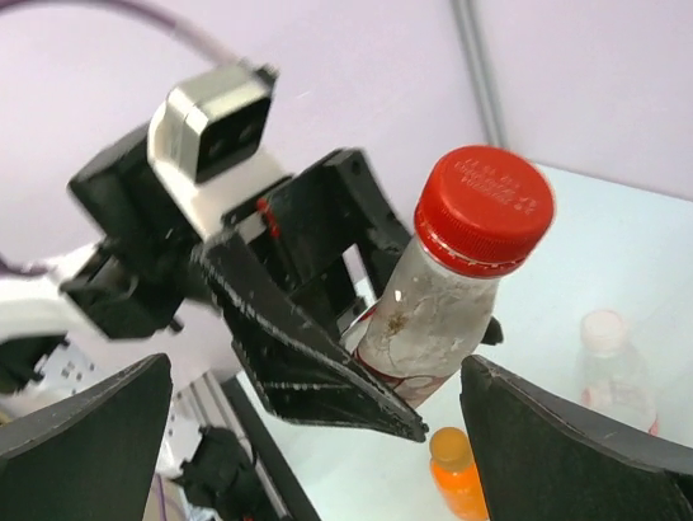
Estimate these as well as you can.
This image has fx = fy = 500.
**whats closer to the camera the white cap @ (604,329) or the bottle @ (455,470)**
white cap

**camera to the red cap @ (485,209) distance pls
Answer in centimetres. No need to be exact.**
14

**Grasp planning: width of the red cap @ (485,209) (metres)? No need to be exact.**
0.04

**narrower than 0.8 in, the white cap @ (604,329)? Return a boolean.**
false

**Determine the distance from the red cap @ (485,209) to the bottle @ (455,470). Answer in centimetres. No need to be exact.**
40

